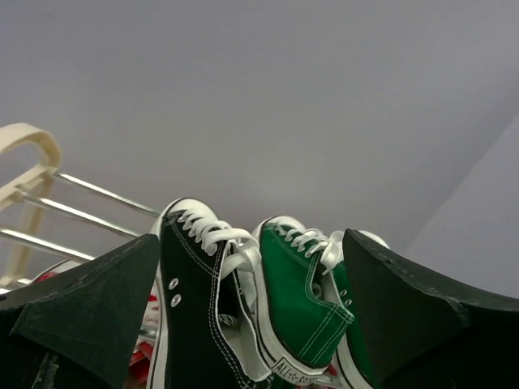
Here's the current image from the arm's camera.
[INFO] hand lateral shift for the black shoe at (x=190, y=308): 4.0 centimetres to the left.
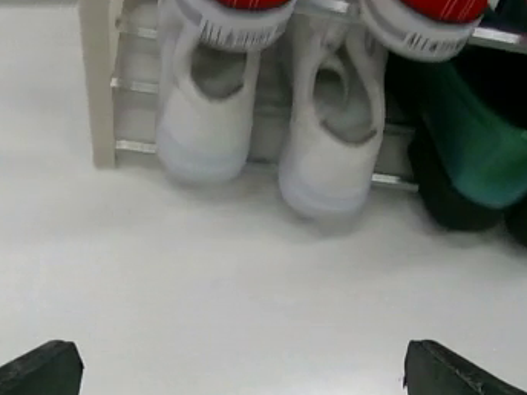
[INFO] hand lateral shift for the white shoes at (x=325, y=164): 4.8 centimetres to the right.
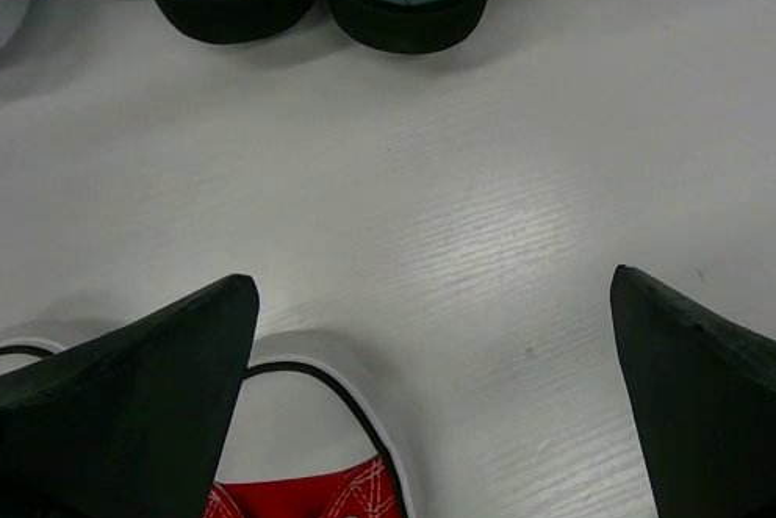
[INFO] hand lateral shift for the red toe cap at (x=302, y=454): 5.0 centimetres to the left.
